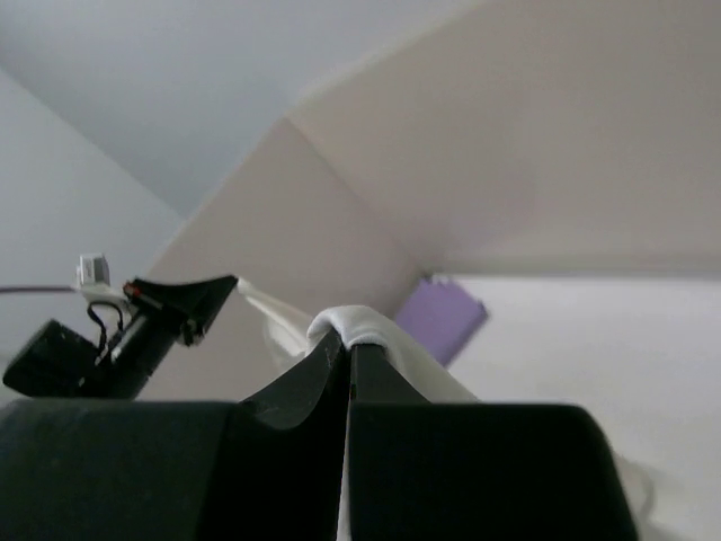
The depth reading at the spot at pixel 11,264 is 146 cm.
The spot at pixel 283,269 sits 95 cm from the camera.
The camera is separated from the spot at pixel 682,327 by 66 cm.
